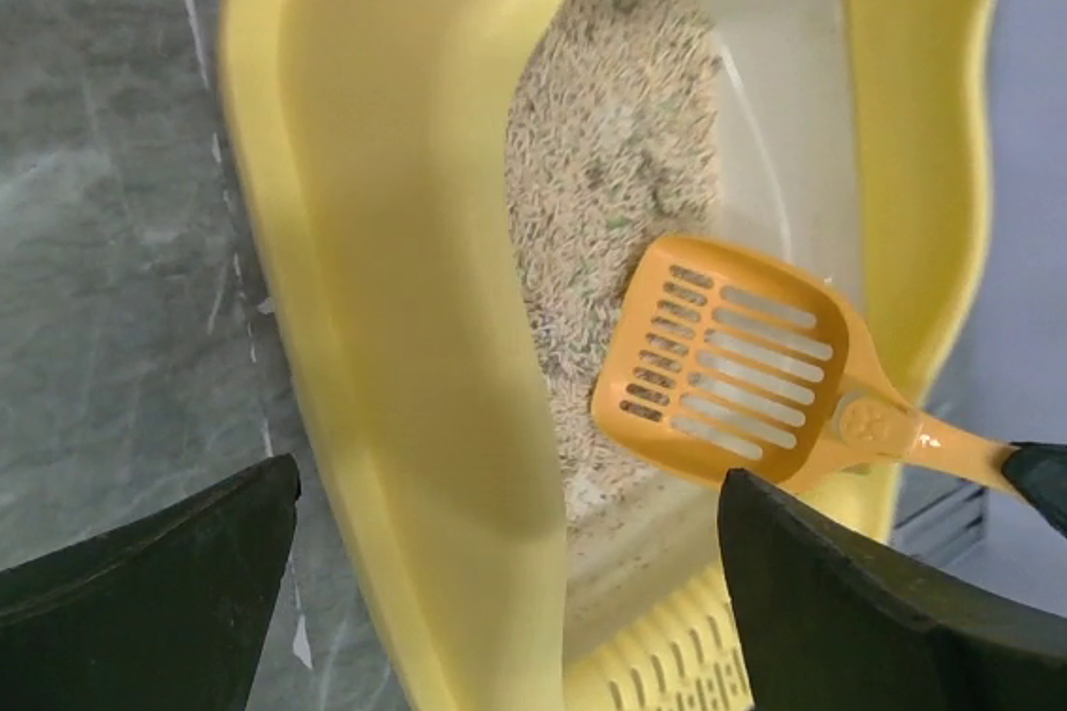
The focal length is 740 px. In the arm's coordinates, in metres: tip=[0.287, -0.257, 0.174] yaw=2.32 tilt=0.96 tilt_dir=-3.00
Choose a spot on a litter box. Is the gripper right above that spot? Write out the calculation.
Litter box: pixel (524, 631)
Where the gripper would land: (346, 422)
Offset right in the picture ≈ 0.032 m
Offset up in the picture ≈ -0.056 m
Picture right, in the arm's axes = (cos(yaw), sin(yaw)) = (cos(2.32), sin(2.32)) = (-0.681, 0.732)
Picture up, in the arm's axes = (-sin(yaw), cos(yaw)) = (-0.732, -0.681)
Move = offset right × picture right + offset up × picture up = 0.032 × (-0.681, 0.732) + (-0.056) × (-0.732, -0.681) = (0.019, 0.062) m
Target = tip + move = (0.287, -0.257) + (0.019, 0.062) = (0.306, -0.195) m
Length of the move = √(0.019² + 0.062²) = 0.065 m
Lined up (within 0.02 m)? 0.065 ≥ 0.02, so no
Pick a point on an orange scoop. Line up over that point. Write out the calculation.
Orange scoop: pixel (740, 363)
Where the gripper would land: (346, 422)
Offset right in the picture ≈ 0.201 m
Offset up in the picture ≈ 0.004 m
Picture right, in the arm's axes = (cos(yaw), sin(yaw)) = (cos(2.32), sin(2.32)) = (-0.681, 0.732)
Picture up, in the arm's axes = (-sin(yaw), cos(yaw)) = (-0.732, -0.681)
Move = offset right × picture right + offset up × picture up = 0.201 × (-0.681, 0.732) + 0.004 × (-0.732, -0.681) = (-0.140, 0.144) m
Target = tip + move = (0.287, -0.257) + (-0.140, 0.144) = (0.147, -0.113) m
Length of the move = √((-0.140)² + 0.144²) = 0.201 m
Lined up already (within 0.02 m)? 0.201 ≥ 0.02, so no
